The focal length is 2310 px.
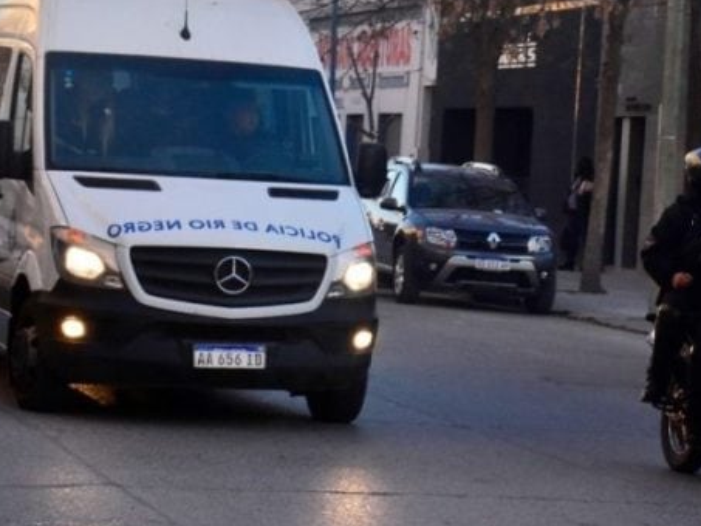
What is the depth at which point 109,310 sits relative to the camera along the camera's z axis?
42.9ft

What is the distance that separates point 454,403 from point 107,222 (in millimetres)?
3544

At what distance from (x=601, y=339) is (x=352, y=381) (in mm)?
10906

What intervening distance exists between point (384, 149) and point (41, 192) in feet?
8.25

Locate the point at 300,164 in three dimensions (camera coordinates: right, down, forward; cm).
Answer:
(-31, -61, 1428)

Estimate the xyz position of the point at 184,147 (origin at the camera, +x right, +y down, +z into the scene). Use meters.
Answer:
(-1.01, -0.70, 14.08)

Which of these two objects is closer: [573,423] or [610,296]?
[573,423]

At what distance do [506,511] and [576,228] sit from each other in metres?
28.8

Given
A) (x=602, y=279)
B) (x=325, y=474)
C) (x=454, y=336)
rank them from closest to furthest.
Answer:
(x=325, y=474) → (x=454, y=336) → (x=602, y=279)

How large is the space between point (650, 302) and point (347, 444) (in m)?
16.2

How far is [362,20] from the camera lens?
4002 cm

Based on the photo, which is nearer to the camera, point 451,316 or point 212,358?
point 212,358

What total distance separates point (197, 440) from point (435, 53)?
38.1 m

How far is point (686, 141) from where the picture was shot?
2841 cm

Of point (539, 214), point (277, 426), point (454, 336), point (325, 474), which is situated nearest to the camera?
point (325, 474)

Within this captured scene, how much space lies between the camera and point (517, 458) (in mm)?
12839

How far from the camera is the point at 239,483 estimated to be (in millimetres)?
11243

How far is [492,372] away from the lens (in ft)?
61.0

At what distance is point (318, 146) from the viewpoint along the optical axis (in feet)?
47.4

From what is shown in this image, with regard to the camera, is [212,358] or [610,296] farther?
[610,296]

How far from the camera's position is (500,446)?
13402 millimetres

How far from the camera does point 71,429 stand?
13056 mm

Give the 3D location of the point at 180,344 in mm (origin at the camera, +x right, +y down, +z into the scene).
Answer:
(-966, 461, 13112)
